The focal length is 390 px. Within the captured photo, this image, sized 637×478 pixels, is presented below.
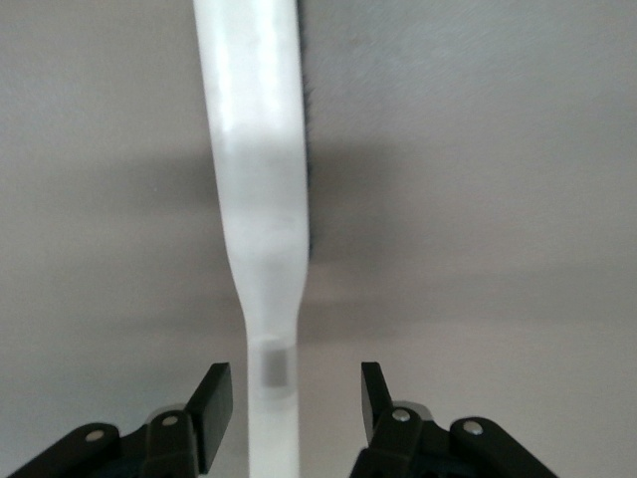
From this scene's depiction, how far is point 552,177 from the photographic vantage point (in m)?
0.202

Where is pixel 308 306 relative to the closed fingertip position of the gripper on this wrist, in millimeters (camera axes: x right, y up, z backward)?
(3, 19, -73)

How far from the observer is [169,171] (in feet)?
0.705

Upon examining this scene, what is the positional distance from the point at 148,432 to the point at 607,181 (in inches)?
9.30

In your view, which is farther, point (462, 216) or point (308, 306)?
point (308, 306)

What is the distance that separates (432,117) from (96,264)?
21.6cm

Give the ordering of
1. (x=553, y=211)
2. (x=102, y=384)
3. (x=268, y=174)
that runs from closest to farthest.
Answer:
(x=268, y=174) → (x=553, y=211) → (x=102, y=384)

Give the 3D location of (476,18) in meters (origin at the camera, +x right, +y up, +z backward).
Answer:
(0.073, 0.105, -0.180)

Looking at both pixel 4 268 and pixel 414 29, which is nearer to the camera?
pixel 414 29

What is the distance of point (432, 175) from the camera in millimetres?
206

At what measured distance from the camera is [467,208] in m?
0.211

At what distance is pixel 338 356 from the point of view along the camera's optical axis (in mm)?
248

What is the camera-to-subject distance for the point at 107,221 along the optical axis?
22.8 centimetres

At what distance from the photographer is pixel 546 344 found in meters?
0.235

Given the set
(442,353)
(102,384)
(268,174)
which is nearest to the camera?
(268,174)

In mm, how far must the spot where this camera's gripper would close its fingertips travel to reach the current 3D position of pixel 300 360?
89

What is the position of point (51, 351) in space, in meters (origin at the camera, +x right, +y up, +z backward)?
(-0.186, -0.076, -0.262)

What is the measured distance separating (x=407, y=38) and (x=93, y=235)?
208mm

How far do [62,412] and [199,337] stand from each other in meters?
0.131

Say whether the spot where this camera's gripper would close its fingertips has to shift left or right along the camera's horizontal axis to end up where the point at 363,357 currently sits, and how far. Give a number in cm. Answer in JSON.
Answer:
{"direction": "right", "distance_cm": 3.8}

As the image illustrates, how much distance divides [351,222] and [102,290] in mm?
164

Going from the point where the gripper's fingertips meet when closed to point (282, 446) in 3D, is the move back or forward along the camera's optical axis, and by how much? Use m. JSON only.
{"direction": "forward", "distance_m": 0.027}

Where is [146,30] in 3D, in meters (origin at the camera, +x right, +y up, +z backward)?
(-0.087, 0.105, -0.191)

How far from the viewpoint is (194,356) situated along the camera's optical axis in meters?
0.256

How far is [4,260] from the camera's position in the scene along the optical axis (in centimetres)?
24.1

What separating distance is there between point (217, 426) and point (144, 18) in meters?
0.191
